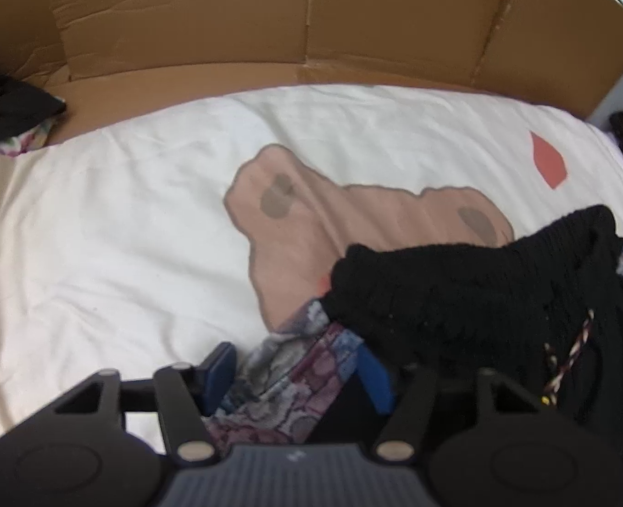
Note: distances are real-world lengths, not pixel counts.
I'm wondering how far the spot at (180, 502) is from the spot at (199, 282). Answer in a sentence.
Taking depth into account, the spot at (199, 282) and the spot at (180, 502) are 13.9 cm apart.
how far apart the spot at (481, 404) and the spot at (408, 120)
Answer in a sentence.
As the crow flies, the spot at (481, 404) to the spot at (408, 120) is 24.3 cm.
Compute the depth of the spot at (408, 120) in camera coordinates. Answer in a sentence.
The photo places the spot at (408, 120) at a depth of 25.9 cm.
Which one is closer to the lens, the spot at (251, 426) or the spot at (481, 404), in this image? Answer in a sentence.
Of the spot at (251, 426) and the spot at (481, 404), the lower depth value goes to the spot at (481, 404).
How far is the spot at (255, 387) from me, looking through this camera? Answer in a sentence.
The distance between the lens and the spot at (255, 387) is 13.2 cm.
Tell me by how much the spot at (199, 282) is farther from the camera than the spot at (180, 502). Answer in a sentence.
Depth-wise, the spot at (199, 282) exceeds the spot at (180, 502) by 13.1 cm.
